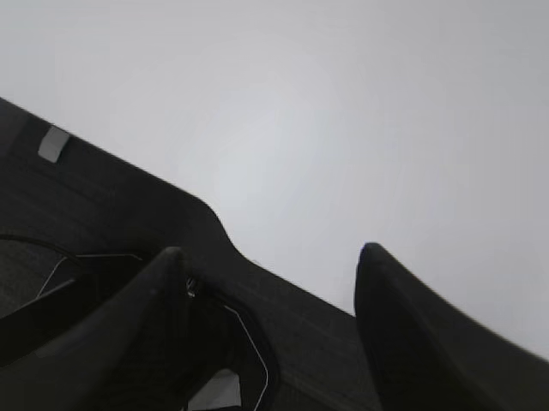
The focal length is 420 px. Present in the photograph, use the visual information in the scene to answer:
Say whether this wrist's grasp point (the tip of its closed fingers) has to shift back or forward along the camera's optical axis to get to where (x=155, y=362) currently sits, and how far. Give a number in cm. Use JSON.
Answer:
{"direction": "back", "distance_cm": 2.8}

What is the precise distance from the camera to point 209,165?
0.334 meters

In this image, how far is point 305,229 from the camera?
0.316 meters

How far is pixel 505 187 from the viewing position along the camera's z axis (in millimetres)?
313

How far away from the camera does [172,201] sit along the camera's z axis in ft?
3.340

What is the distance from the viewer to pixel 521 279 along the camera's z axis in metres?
0.297

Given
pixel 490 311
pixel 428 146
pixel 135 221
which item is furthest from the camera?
pixel 135 221

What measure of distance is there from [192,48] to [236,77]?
0.155 ft

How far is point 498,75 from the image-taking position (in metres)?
0.335

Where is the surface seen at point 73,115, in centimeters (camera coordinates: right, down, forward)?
(-16.9, -6.2, 35.3)

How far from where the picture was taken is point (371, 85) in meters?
0.340

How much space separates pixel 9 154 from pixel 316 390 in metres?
0.942

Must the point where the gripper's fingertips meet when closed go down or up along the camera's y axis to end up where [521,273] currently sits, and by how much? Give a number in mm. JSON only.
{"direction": "down", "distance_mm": 34}

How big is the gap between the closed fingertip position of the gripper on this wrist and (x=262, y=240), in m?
0.196

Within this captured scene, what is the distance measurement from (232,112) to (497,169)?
0.209 metres

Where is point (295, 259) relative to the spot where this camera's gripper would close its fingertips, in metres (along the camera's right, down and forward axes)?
(0.015, 0.026, 0.191)

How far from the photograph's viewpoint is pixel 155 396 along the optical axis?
94 millimetres

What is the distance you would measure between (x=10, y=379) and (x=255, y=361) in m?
0.853

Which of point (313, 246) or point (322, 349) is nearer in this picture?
point (313, 246)

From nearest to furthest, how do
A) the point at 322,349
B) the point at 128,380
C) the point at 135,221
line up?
the point at 128,380 → the point at 322,349 → the point at 135,221

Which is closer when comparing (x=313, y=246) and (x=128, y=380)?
(x=128, y=380)

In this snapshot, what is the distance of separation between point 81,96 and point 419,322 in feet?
1.153

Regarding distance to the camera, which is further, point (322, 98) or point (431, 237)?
point (322, 98)

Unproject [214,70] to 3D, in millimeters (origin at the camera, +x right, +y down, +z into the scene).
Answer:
(-51, -100, 353)

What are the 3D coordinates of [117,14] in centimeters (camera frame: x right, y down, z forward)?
(-13.9, -15.4, 37.2)

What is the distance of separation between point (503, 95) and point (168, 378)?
1.075 feet

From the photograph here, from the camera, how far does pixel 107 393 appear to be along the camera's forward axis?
6.7 centimetres
